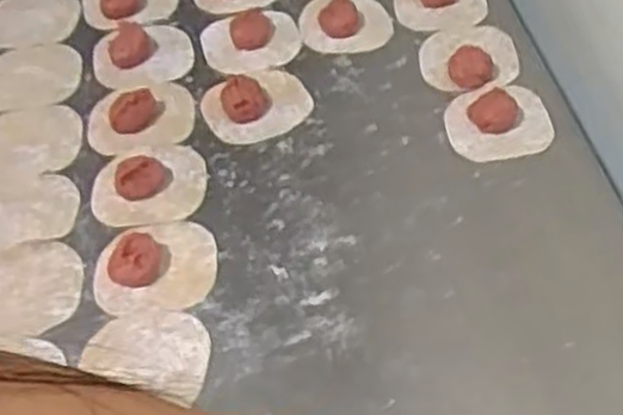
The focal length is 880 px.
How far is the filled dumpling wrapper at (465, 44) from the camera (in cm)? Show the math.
Edges: (419, 66), (517, 52)
Real size ~ 8.4 cm
Size in pixels = sqrt((517 - 419)**2 + (66 - 52)**2) = 99 px
Distance from the camera = focal length * real size / size in pixels = 880 * 8.4 / 99 = 74.7 cm
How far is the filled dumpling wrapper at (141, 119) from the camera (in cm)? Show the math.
Edges: (86, 128), (196, 106)
Real size ~ 9.0 cm
Size in pixels = sqrt((196 - 86)**2 + (128 - 106)**2) = 112 px
Distance from the camera = focal length * real size / size in pixels = 880 * 9.0 / 112 = 70.7 cm
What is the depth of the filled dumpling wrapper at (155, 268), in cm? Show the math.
Edges: (94, 267), (218, 266)
Real size ~ 8.6 cm
Size in pixels = sqrt((218 - 94)**2 + (267 - 266)**2) = 124 px
Distance from the camera = focal length * real size / size in pixels = 880 * 8.6 / 124 = 61.0 cm
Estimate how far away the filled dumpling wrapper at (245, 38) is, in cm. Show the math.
Edges: (202, 52), (299, 32)
Real size ~ 8.7 cm
Size in pixels = sqrt((299 - 202)**2 + (52 - 32)**2) = 99 px
Distance from the camera = focal length * real size / size in pixels = 880 * 8.7 / 99 = 77.3 cm
